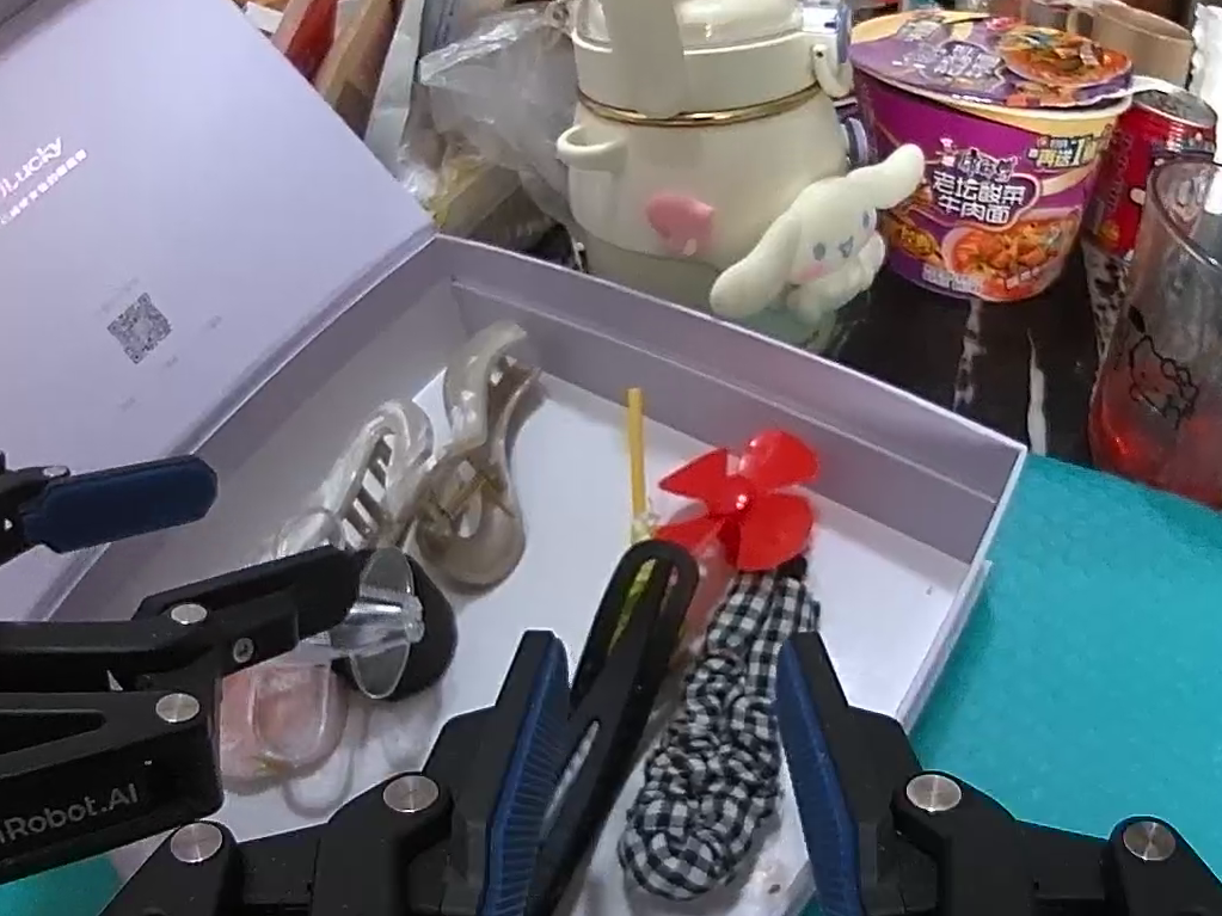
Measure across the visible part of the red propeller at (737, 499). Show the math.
Real size ≈ 3.6 cm
Edge pixels: (684, 497), (810, 503)
Size in the image = √((810 − 684)² + (503 − 497)²) = 126 px
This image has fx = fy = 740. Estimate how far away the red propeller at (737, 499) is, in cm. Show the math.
Depth = focal length × real size ÷ size in the image = 740 × 3.6 ÷ 126 = 21.1 cm
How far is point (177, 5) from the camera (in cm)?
21.3
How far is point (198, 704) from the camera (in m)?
0.09
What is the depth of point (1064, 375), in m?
0.28
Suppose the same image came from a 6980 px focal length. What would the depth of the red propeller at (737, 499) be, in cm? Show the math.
Depth = focal length × real size ÷ size in the image = 6980 × 3.6 ÷ 126 = 199.4 cm
